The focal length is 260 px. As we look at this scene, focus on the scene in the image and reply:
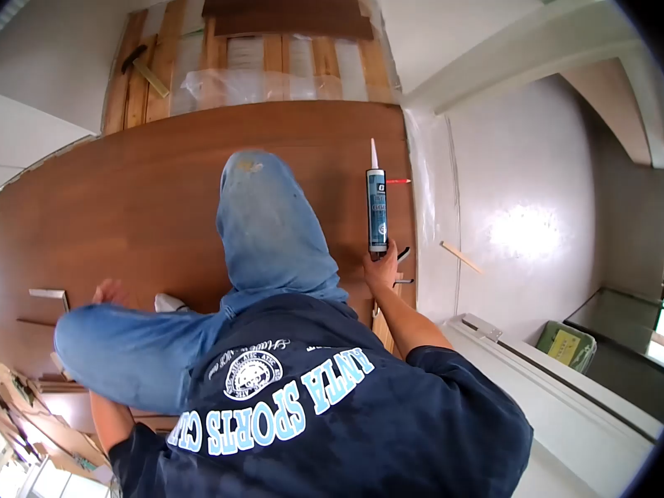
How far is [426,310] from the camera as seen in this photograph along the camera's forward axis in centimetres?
88.2

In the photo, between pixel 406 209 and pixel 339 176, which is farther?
pixel 406 209

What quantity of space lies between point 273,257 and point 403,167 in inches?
20.82

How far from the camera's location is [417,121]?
764 mm

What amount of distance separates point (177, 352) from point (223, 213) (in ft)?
0.980

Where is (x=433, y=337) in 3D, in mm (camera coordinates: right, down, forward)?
(197, 168, 447)

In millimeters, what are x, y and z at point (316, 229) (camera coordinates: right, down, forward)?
(-32, -41, 536)

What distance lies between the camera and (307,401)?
21.2 centimetres

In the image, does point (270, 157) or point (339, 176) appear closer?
point (270, 157)

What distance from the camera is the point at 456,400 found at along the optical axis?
0.598 feet

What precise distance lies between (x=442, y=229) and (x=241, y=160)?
26.69 inches

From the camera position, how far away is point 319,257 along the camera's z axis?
518mm

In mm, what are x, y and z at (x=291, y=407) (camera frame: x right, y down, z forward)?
(-36, 153, 213)

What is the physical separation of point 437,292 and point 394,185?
418mm

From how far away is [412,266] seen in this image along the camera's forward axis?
83.3 centimetres

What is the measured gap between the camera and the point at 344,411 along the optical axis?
0.627 feet

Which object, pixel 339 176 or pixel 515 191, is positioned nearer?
pixel 339 176

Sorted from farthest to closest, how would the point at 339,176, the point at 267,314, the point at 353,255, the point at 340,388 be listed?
the point at 353,255 > the point at 339,176 > the point at 267,314 > the point at 340,388

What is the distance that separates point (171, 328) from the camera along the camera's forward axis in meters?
0.379

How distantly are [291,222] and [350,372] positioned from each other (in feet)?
1.049

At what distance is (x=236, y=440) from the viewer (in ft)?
0.609

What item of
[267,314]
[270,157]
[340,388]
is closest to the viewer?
[340,388]

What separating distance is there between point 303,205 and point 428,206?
0.465 m
